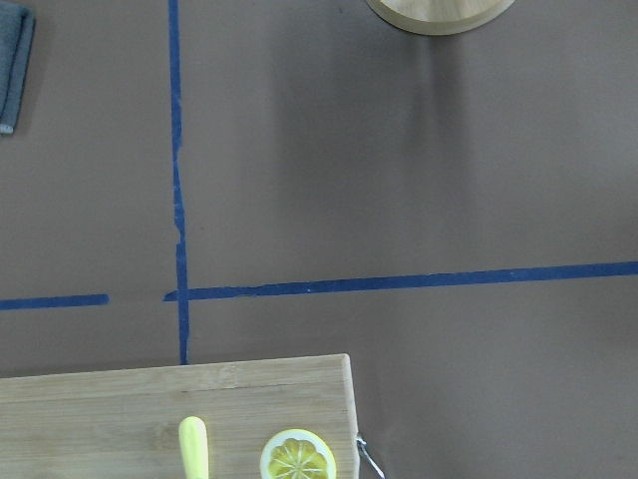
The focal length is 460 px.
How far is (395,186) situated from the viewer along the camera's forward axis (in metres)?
0.38

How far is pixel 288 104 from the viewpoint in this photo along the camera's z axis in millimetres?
402

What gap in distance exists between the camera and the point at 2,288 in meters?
0.44

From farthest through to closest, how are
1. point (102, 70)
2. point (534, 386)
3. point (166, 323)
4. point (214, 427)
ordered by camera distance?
point (102, 70) > point (166, 323) > point (214, 427) > point (534, 386)

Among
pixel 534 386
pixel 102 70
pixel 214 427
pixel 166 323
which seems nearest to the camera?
pixel 534 386

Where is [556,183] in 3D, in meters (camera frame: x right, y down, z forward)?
(0.185, -0.043, 0.360)

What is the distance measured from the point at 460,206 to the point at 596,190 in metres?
0.10

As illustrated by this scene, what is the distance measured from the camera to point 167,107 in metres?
0.42

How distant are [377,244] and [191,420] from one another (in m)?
0.21

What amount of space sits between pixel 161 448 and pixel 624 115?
1.496 ft

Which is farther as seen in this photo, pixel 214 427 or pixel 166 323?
pixel 166 323

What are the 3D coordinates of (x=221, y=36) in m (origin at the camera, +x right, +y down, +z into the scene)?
(-0.089, -0.182, 0.417)

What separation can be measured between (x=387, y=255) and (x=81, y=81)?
0.33m

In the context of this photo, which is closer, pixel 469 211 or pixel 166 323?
pixel 469 211

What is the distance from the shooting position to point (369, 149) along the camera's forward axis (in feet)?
1.27

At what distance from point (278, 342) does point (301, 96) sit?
0.698 ft

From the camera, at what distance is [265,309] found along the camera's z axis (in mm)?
393

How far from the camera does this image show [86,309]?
1.386 feet

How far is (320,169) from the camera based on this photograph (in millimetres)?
393

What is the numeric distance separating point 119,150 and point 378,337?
0.29 m

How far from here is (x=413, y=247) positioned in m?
0.38

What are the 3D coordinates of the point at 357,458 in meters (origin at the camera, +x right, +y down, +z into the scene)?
(0.029, 0.171, 0.357)

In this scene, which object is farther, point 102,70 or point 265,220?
point 102,70
